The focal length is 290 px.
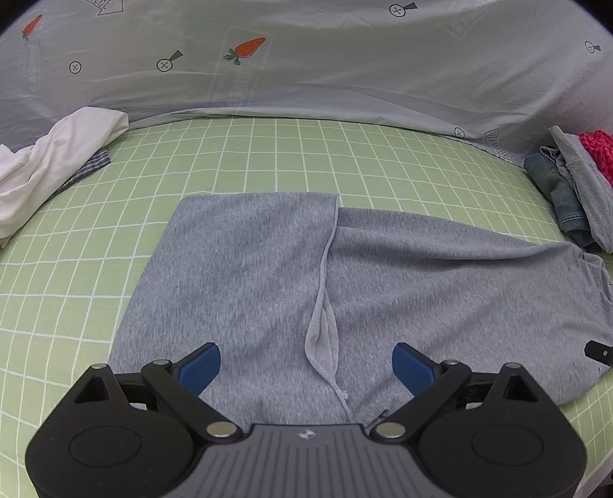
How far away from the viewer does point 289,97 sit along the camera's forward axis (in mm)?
451

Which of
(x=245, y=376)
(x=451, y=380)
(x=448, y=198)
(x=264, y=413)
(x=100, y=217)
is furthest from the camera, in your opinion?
(x=448, y=198)

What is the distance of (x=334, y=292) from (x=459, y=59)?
0.53 meters

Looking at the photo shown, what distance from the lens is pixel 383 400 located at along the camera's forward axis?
0.674 feet

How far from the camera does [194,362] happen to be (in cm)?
10.5

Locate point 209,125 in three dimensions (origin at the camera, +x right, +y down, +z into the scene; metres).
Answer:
(-0.166, -0.265, 0.422)

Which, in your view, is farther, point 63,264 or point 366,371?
point 63,264

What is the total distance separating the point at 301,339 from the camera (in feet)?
0.70

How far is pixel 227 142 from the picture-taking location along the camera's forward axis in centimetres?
38.9

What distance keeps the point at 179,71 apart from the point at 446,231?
0.49 m

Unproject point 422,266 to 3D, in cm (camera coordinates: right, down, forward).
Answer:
(12.2, -1.3, 28.4)

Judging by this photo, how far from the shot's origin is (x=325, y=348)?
21.8cm

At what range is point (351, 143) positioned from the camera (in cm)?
42.3

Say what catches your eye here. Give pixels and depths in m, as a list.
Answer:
- green checked bed sheet [268,161]: 0.368 m
- grey printed sheet [307,69]: 0.409 m

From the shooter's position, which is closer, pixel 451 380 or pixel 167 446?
pixel 167 446

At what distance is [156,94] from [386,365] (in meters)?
0.55

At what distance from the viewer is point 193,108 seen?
42.5 centimetres

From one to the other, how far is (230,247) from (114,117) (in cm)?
37.6
